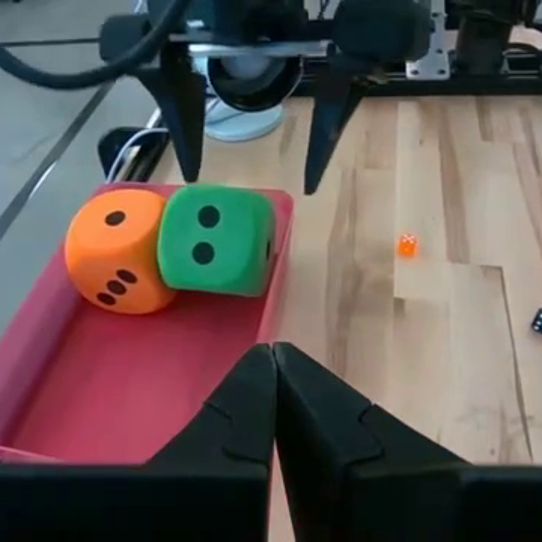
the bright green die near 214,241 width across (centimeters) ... 9
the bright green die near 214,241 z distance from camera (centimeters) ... 36
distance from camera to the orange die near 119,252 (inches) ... 15
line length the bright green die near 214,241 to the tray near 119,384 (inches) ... 5
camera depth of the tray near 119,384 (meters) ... 0.38
